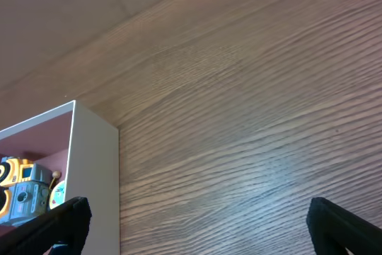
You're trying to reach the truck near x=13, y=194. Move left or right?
left
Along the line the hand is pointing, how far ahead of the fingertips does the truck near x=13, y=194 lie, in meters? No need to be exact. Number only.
0.17
